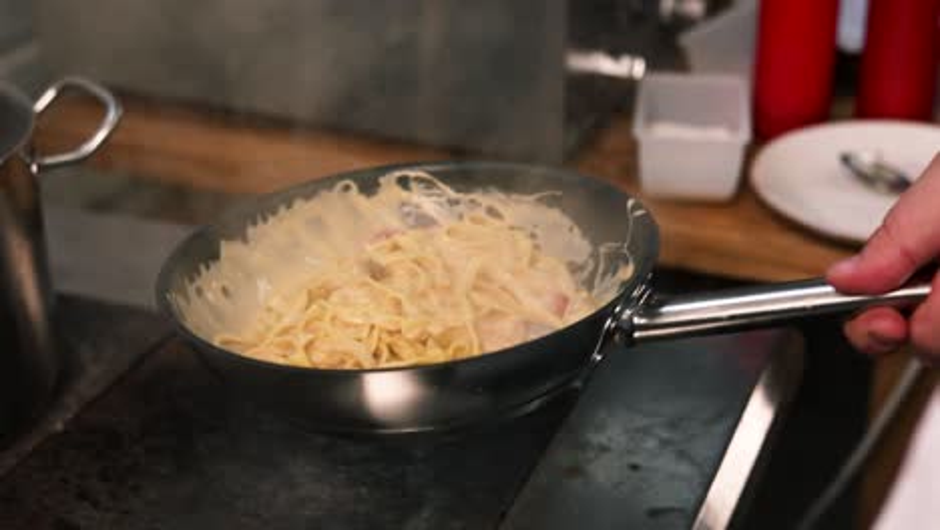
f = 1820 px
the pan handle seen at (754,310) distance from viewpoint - 98.6 centimeters
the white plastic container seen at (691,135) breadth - 10.1 centimeters
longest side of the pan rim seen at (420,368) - 27.9 centimeters
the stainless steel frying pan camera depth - 94.7 centimeters
